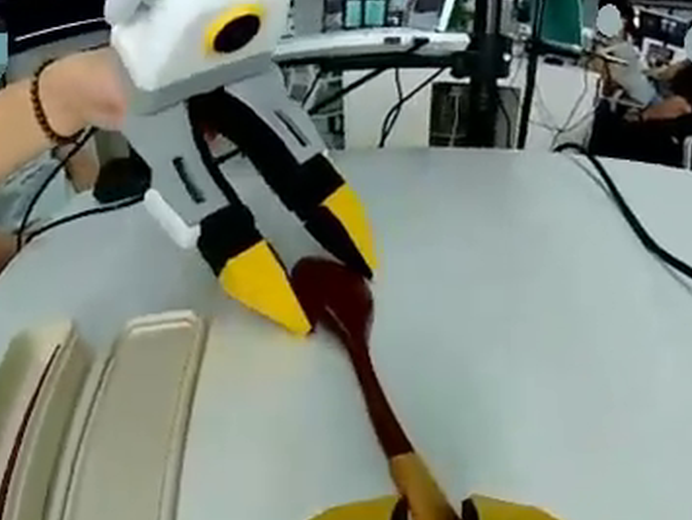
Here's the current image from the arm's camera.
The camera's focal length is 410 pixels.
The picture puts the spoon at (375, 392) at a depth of 15cm.
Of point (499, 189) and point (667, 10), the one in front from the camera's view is point (499, 189).
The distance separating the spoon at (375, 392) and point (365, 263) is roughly 8cm.
